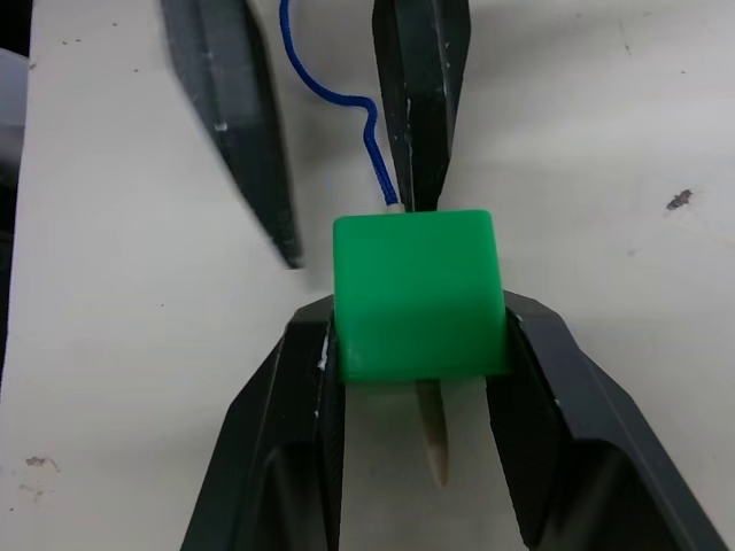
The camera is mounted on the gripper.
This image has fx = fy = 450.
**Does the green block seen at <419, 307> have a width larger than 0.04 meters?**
No

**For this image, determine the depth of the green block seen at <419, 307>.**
0.074 meters

